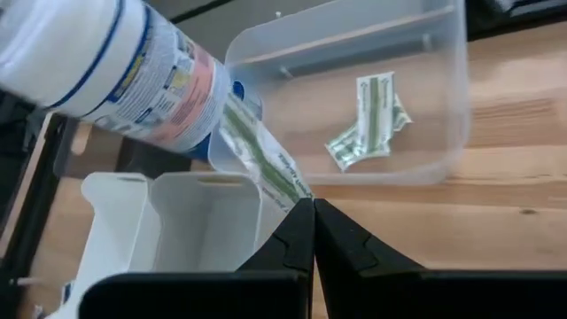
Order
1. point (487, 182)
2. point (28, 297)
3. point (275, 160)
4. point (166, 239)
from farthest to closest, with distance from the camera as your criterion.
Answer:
point (28, 297) → point (166, 239) → point (487, 182) → point (275, 160)

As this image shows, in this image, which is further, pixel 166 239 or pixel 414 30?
pixel 166 239

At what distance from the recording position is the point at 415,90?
25.8 cm

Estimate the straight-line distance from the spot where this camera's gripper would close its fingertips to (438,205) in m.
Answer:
0.16

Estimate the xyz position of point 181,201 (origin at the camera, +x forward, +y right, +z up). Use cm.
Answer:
(30.5, -11.6, -4.5)

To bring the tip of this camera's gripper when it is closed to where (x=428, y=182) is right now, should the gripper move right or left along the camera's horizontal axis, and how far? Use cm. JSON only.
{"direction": "right", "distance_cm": 10.2}

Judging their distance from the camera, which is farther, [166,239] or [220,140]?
[166,239]

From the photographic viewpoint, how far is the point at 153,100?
22.4 centimetres

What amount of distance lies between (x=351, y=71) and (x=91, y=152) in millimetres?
402

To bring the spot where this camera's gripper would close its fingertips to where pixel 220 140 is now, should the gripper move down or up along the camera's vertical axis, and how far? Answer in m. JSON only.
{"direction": "up", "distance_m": 0.036}

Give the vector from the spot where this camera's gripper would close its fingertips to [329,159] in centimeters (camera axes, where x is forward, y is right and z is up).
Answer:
(17.3, 2.8, 1.9)

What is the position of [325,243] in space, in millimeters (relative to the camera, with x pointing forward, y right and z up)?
(82, 10, -24)

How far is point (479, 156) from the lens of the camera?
0.22 m

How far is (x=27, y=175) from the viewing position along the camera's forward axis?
2.053ft

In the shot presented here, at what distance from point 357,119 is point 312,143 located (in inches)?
2.13

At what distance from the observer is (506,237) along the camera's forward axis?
0.20 metres

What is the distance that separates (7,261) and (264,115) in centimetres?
57.9

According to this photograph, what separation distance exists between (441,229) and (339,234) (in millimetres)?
180

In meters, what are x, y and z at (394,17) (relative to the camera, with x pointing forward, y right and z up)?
(0.250, 0.092, 0.125)

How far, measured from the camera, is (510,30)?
232 mm

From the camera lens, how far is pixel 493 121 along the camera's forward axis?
0.725ft

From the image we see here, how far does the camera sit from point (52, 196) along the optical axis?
0.56 m

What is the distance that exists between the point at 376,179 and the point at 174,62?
194mm

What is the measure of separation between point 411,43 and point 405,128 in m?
0.08

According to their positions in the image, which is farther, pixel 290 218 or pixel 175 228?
pixel 175 228

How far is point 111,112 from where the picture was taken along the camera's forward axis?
21.6 centimetres

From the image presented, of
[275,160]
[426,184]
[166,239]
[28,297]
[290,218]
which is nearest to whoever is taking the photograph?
[290,218]
